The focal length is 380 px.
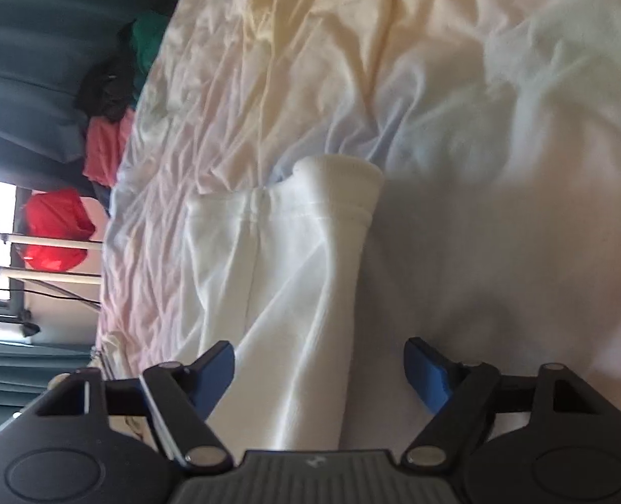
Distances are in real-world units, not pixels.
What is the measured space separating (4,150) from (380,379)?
5.370 ft

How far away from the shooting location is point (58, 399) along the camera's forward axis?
67 mm

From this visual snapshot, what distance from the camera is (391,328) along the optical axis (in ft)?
0.547

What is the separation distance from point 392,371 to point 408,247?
0.188 ft

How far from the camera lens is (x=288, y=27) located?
286mm

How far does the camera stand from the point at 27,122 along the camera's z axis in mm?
1128

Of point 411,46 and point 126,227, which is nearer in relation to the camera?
point 411,46

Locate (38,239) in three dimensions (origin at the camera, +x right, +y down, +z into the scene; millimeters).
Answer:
(-955, -51, 1071)

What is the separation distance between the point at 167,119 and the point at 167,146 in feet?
0.156

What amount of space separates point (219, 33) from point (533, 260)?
0.425m

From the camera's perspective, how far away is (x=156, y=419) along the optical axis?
0.227 feet

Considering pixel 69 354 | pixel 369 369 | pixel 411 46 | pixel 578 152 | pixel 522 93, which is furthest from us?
pixel 69 354

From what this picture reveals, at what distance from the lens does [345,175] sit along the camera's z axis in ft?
0.485

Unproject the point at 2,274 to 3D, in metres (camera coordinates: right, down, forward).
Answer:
(-0.959, 0.062, 0.882)

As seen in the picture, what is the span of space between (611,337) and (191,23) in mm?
587

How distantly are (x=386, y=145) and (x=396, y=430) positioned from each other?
0.142 meters

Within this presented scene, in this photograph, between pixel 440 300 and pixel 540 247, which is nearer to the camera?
pixel 540 247

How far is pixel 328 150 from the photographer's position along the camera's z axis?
0.219 m

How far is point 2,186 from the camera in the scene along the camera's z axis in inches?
47.99

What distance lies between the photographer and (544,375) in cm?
7.7

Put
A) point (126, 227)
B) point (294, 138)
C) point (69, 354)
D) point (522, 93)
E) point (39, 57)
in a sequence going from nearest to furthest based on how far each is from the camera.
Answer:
point (522, 93), point (294, 138), point (126, 227), point (39, 57), point (69, 354)

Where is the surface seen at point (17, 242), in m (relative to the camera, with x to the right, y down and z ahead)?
(-1.024, -0.041, 1.024)

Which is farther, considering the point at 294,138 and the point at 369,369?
the point at 294,138
